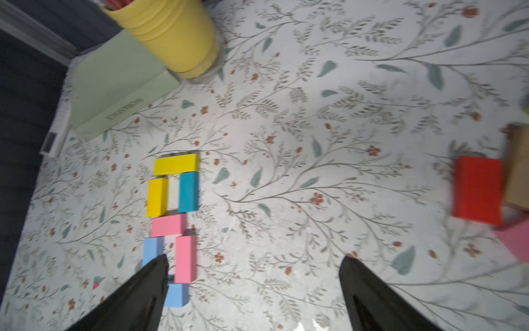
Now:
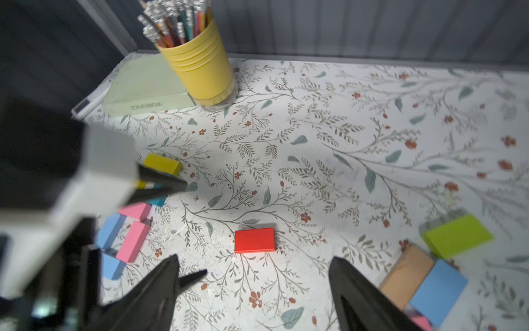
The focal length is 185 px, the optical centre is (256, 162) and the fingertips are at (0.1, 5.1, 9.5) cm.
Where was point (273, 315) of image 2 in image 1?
[382, 267]
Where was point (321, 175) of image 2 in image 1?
[372, 96]
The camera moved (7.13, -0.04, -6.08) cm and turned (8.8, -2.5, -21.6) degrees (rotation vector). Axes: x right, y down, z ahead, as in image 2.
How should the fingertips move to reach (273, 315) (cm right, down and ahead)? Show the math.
Same point in image 1: (382, 267)
Lens distortion: small
Without the rotation = (382, 267) rotated by (-8.8, 2.5, 21.6) degrees = (350, 361)
Shift in x = 350 − 273 = 77 px
Pixels from centre = 350 − 256 = 94 px
Depth = (focal length × move right − pixels from centre × move ahead) ÷ shift = (185 × 7.13 − 94 × (-6.08)) ÷ 77 = (1319.05 − (-571.52)) ÷ 77 = 1890.57 ÷ 77 = 24.6 cm
Right of the camera ≈ 2.2 cm
Down from the camera ≈ 19.0 cm
Offset = (right, down, depth) − fingertips = (2.2, 19.0, 24.6) − (0.1, 5.1, 9.5) = (2.1, 13.9, 15.1) cm
Between the fingers? no
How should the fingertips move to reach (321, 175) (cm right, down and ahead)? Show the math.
Same point in image 1: (372, 96)
Lens distortion: small
Without the rotation = (372, 96) rotated by (-8.8, 2.5, 21.6) degrees = (392, 173)
Shift in x = 392 − 321 = 71 px
Pixels from centre = 392 − 256 = 136 px
Depth = (focal length × move right − pixels from centre × move ahead) ÷ shift = (185 × 7.13 − 136 × (-6.08)) ÷ 71 = (1319.05 − (-826.88)) ÷ 71 = 2145.93 ÷ 71 = 30.2 cm
Right of the camera = (x − centre x) × depth ÷ focal length = (321 − 256) × 30.2 ÷ 185 = 10.6 cm
Down from the camera = (y − centre y) × depth ÷ focal length = (175 − 162) × 30.2 ÷ 185 = 2.1 cm
Offset = (right, down, depth) − fingertips = (10.6, 2.1, 30.2) − (0.1, 5.1, 9.5) = (10.5, -3.0, 20.7) cm
Between the fingers? no
